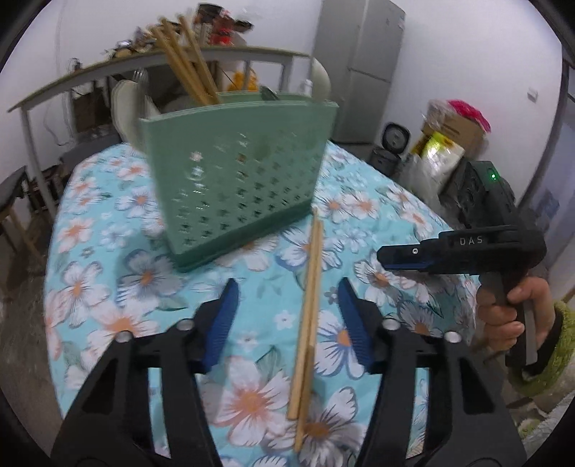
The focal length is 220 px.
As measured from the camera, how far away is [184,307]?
15.9cm

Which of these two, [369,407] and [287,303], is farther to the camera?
[287,303]

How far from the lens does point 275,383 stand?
0.128m

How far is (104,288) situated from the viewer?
0.145 meters

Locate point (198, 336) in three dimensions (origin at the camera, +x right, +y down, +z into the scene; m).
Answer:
(-0.035, 0.041, 0.073)

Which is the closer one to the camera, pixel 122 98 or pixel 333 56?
pixel 122 98

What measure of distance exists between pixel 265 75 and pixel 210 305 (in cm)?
220.2

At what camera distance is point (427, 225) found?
0.305 meters

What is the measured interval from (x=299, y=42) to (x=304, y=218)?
7.584 ft

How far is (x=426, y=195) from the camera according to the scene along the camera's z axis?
45.58 inches

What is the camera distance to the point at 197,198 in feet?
0.527

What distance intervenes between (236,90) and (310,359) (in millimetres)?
1823

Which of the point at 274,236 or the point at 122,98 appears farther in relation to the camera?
the point at 274,236

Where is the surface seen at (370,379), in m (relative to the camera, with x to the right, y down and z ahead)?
(0.063, 0.117, 0.134)

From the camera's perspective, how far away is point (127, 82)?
9.8 centimetres

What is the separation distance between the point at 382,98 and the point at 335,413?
8.000 feet

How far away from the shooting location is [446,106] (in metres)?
1.174

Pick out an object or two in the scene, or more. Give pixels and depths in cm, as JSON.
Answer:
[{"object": "green utensil caddy", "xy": [237, 172], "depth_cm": 17.3}, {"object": "floral tablecloth", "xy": [108, 287], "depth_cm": 14.8}]
